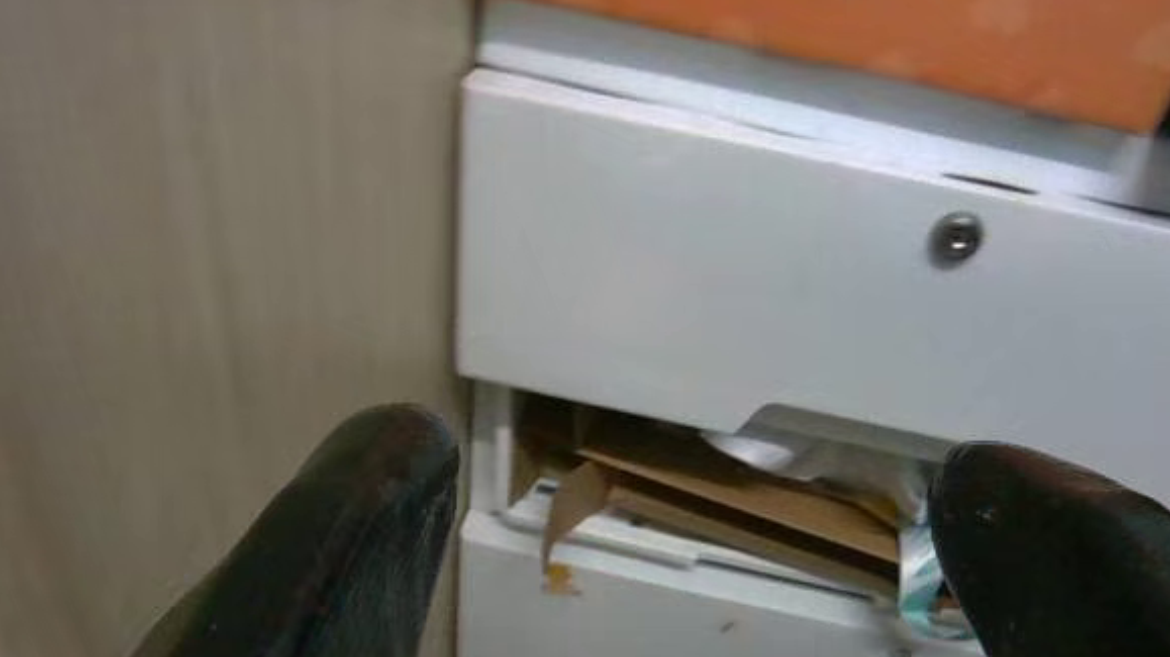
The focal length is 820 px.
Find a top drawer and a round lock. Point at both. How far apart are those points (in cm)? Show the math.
Top drawer: pixel (673, 265), depth: about 37.8 cm
Round lock: pixel (956, 235), depth: about 35.2 cm
Offset across the image: about 12.2 cm
Depth offset = 37.8 - 35.2 = 2.6 cm
Distance = sqrt(offset across the image^2 + depth offset^2) = sqrt(12.2^2 + 2.6^2) = 12.5 cm
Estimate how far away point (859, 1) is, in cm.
31.6
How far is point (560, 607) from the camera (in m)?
0.558
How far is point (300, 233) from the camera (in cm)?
25.1
